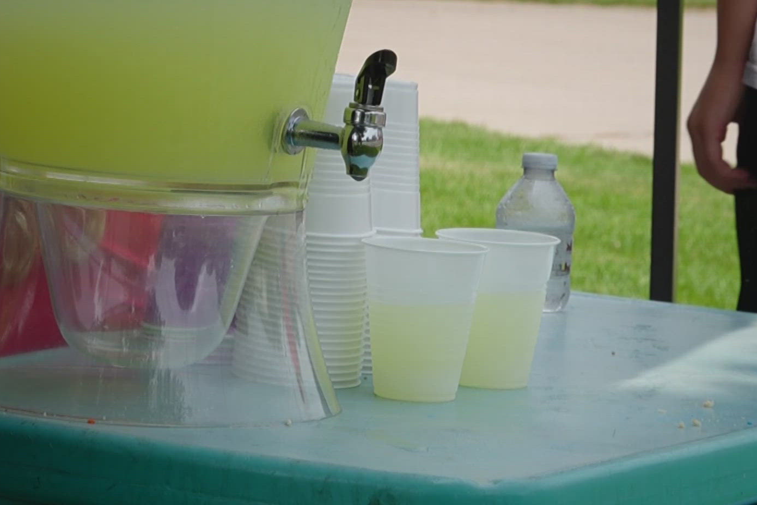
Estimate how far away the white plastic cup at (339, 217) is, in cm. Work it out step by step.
Edge pixels: (305, 214), (371, 214)
Real size: about 3.5 cm
Apparent size = 371 - 305 = 66 px
Focal length: about 4200 px
Distance from the camera = focal length * real size / apparent size = 4200 * 3.5 / 66 = 222.7 cm
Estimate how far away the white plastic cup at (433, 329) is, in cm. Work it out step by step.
Edge pixels: (428, 237), (428, 403)
Real size: about 8.6 cm
Apparent size = 403 - 237 = 166 px
Distance from the camera = focal length * real size / apparent size = 4200 * 8.6 / 166 = 217.6 cm
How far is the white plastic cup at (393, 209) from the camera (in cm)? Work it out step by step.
Edge pixels: (372, 211), (420, 211)
Real size: about 2.6 cm
Apparent size = 420 - 372 = 48 px
Distance from the camera = focal length * real size / apparent size = 4200 * 2.6 / 48 = 227.5 cm
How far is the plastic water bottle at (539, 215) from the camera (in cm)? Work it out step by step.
Edge pixels: (544, 152), (544, 310)
Real size: about 9.5 cm
Apparent size = 310 - 152 = 158 px
Distance from the camera = focal length * real size / apparent size = 4200 * 9.5 / 158 = 252.5 cm
